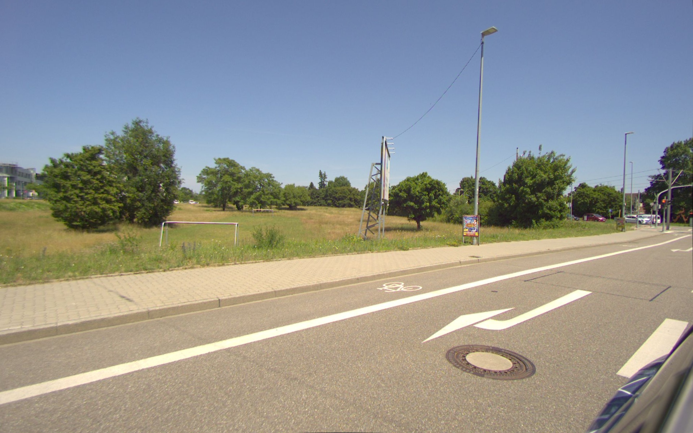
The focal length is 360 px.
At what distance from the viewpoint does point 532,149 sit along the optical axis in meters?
53.8

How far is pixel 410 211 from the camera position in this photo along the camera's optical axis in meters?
43.5

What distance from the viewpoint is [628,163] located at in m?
32.0

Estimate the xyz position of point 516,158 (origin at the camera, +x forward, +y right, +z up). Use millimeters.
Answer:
(52282, 25431, 7563)

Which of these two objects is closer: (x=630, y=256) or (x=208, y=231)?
(x=630, y=256)

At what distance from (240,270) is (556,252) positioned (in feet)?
41.3

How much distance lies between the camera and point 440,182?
42.5 meters

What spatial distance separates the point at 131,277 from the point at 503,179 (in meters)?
56.6

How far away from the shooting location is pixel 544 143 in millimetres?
51960

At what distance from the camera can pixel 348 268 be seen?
8.35 m

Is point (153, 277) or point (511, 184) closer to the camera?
point (153, 277)

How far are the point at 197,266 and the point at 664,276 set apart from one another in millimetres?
11196

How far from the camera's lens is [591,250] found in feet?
50.0

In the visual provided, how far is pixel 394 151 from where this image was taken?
30481 millimetres

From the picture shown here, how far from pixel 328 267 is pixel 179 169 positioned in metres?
45.2

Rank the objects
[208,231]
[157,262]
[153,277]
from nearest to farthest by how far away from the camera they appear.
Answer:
[153,277] → [157,262] → [208,231]

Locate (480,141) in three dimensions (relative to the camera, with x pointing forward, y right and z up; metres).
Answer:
(15.16, 5.85, 2.90)

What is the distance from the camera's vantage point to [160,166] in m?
47.7

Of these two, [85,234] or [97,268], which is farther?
[85,234]

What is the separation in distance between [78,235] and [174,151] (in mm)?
19280

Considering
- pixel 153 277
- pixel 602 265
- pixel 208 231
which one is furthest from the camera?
pixel 208 231

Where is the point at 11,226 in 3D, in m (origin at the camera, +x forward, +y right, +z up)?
(37.36, -34.42, -1.42)

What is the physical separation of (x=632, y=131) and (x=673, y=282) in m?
31.3
